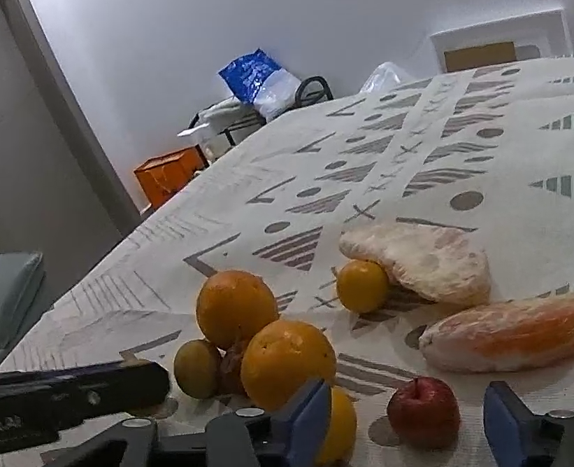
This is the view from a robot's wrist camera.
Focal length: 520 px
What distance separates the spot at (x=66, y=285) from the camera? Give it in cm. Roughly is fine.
That's 261 cm.

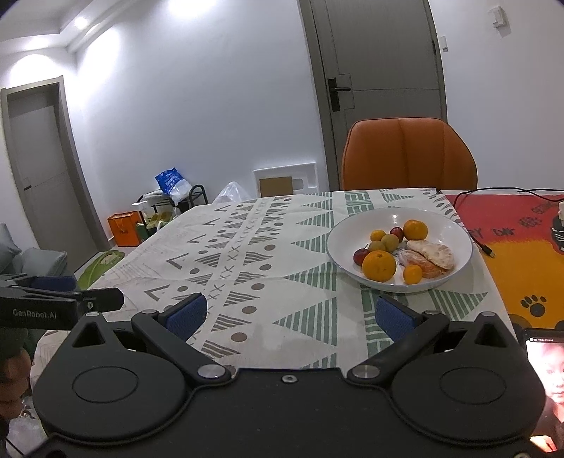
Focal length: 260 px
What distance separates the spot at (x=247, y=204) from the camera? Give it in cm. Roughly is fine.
That's 67 cm.

